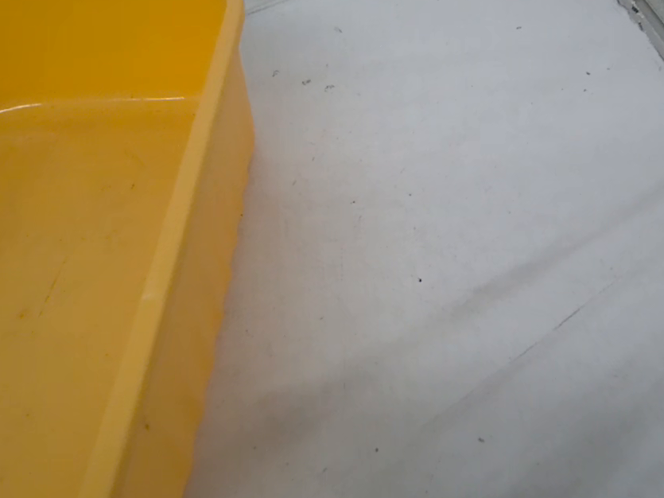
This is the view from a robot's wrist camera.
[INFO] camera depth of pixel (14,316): 21 cm.
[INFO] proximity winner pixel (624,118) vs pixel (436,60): Pixel (624,118).
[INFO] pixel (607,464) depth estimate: 15 cm.
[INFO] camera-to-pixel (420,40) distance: 29 cm.
